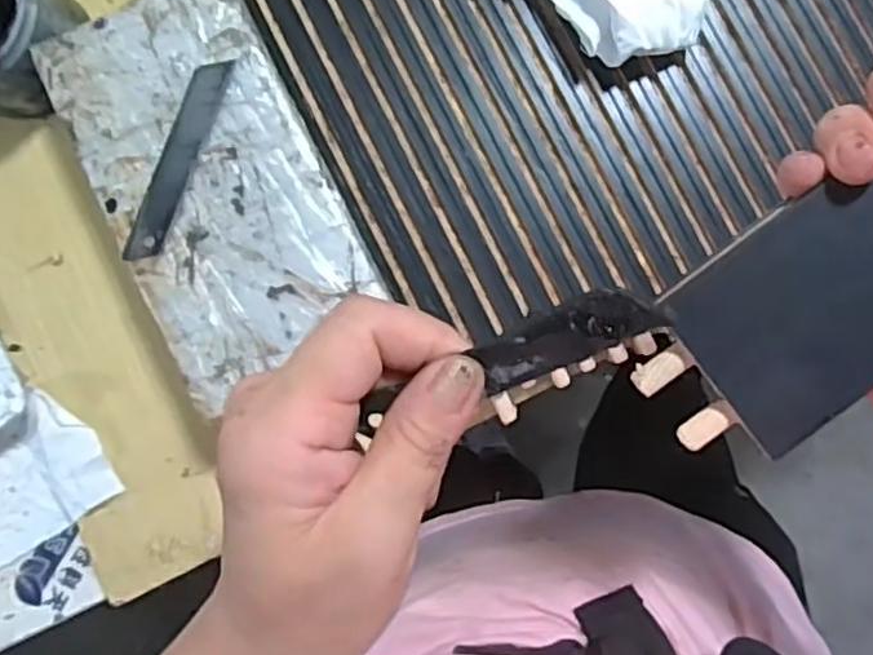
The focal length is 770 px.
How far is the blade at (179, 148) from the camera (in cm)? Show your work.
Edge pixels: (219, 62), (138, 261)
Physical size ≈ 10.0 cm
Size in pixels = √((219 − 138)² + (261 − 62)²) = 215 px
Depth = focal length × physical size ÷ size in pixels = 770 × 10.0 ÷ 215 = 35.8 cm
